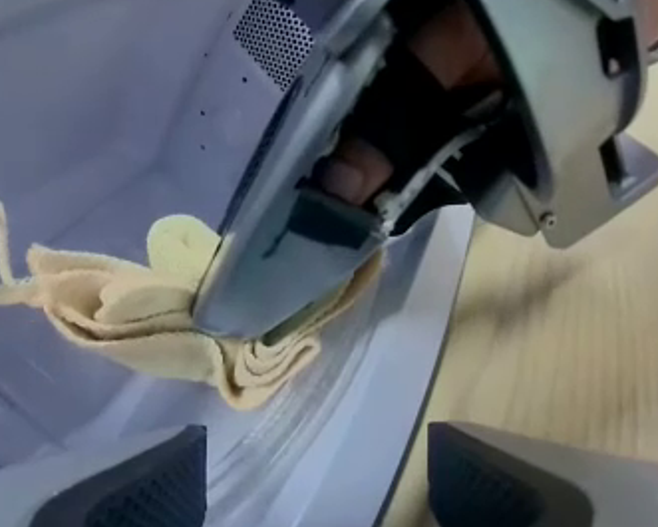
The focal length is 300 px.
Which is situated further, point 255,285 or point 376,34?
point 255,285

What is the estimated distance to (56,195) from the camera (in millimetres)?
198

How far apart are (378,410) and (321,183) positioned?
0.243 feet

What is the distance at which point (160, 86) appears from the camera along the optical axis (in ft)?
0.637

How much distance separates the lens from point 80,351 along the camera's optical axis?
0.242m

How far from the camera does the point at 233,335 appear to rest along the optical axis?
0.115 metres

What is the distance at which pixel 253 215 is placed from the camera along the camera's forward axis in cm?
8.0

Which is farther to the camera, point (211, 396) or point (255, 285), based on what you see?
point (211, 396)

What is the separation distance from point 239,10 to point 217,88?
6.6cm

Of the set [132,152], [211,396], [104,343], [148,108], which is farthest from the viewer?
[132,152]

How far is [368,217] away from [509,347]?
9.0cm

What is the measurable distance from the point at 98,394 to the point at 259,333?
0.872ft

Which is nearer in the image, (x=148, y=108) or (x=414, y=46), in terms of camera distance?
(x=414, y=46)

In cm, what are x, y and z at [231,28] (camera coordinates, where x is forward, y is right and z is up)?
(17.4, -6.6, 16.3)

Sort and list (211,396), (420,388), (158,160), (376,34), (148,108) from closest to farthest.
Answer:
(376,34) → (420,388) → (211,396) → (148,108) → (158,160)

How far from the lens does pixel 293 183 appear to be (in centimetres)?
7.3

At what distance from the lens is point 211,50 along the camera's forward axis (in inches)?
7.54

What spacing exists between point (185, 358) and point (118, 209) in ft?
0.882

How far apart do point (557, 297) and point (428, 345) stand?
0.067m

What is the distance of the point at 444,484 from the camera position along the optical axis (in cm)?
5.7

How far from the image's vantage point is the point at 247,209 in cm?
8.4

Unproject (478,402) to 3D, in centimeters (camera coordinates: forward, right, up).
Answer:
(10.7, 6.0, -5.5)

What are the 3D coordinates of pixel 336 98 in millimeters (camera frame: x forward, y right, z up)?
(63, 2, 37)
